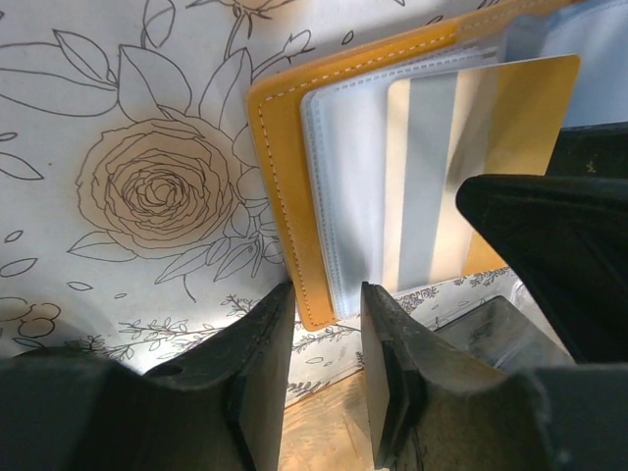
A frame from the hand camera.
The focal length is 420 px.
Which of these is closer to the viewer: the spot at (486, 153) or the spot at (295, 385)?
A. the spot at (295, 385)
B. the spot at (486, 153)
Answer: B.
distance from camera to the spot at (282, 178)?
A. 6.7 inches
B. 4.5 inches
Answer: B.
how far away is the spot at (350, 373) from the camera in this shot
A. 14.1 inches
B. 8.2 inches
C. 42.2 inches
D. 24.4 inches
Answer: B.
Check whether the distance from the camera to the spot at (124, 31) is below 2 inches.
A. No
B. Yes
Answer: A.
Compute the depth of the spot at (511, 123) in camera coordinates.
A. 8.8 inches
B. 4.7 inches
Answer: B.
Is the gap between the camera and the spot at (449, 248) smaller than 3.2 inches?
A. Yes
B. No
Answer: B.
How far off is the spot at (124, 31) from the spot at (486, 153)?
A. 26.6 inches
B. 3.9 inches
C. 14.1 inches
D. 7.4 inches
Answer: B.
